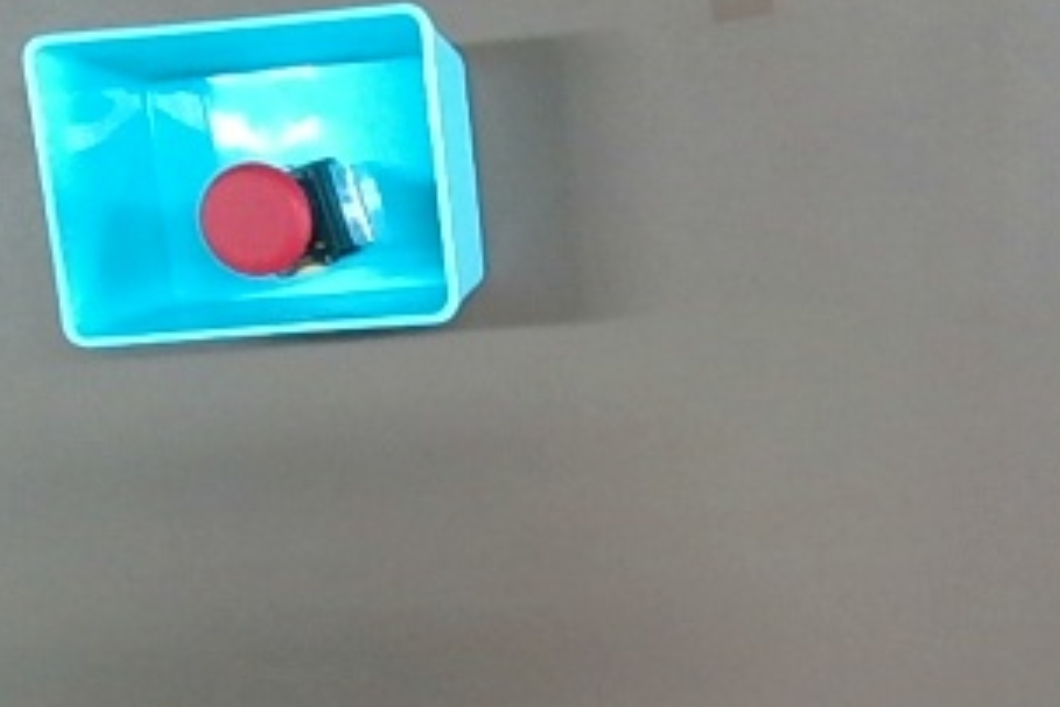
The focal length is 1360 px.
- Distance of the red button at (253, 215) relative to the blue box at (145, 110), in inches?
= 4.3
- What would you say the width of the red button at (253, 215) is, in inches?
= 1.5
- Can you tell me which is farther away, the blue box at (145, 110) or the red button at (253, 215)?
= blue box
